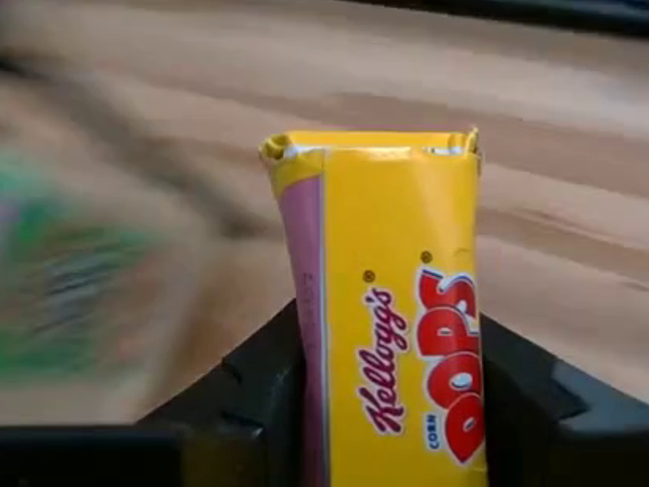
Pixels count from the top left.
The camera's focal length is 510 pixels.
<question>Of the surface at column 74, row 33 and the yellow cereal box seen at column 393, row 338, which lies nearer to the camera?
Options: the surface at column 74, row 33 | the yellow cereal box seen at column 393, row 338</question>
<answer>the yellow cereal box seen at column 393, row 338</answer>
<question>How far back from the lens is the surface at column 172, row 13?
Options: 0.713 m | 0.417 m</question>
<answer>0.417 m</answer>
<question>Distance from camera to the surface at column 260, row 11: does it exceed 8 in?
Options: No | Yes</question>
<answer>Yes</answer>
